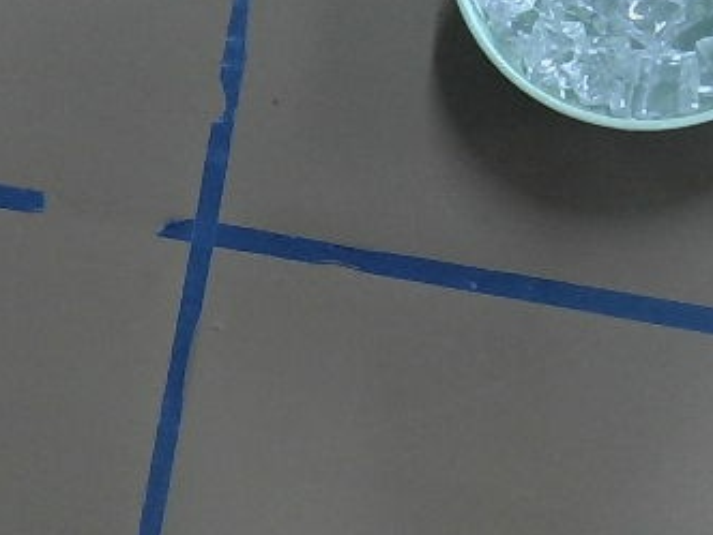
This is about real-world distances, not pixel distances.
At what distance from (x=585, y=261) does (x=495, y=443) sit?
0.262 ft

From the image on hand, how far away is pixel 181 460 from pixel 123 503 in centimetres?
3.2

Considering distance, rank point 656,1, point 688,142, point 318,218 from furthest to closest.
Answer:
point 318,218, point 688,142, point 656,1

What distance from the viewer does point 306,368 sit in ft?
1.323

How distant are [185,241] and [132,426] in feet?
0.264

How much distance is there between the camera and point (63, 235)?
0.427 m

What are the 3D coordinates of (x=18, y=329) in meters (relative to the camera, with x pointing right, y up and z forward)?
(-0.143, -0.027, 0.430)

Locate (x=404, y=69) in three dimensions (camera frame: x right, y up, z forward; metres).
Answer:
(0.019, 0.079, 0.398)

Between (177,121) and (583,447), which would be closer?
(583,447)

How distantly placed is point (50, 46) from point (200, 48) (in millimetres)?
67

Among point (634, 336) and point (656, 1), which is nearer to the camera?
point (656, 1)

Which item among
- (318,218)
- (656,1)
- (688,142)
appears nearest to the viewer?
(656,1)

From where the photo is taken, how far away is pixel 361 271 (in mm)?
399

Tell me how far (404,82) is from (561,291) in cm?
10.4

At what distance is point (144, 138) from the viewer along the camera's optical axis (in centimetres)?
42.0

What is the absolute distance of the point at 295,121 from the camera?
0.407 meters

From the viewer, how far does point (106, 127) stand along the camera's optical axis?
42.4 cm

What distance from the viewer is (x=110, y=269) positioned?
0.422 meters

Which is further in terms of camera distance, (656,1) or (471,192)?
(471,192)

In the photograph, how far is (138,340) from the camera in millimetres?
419

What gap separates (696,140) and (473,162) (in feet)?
0.281

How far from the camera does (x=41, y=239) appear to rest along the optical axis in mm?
429

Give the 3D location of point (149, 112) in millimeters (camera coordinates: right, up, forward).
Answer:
(-86, 64, 420)
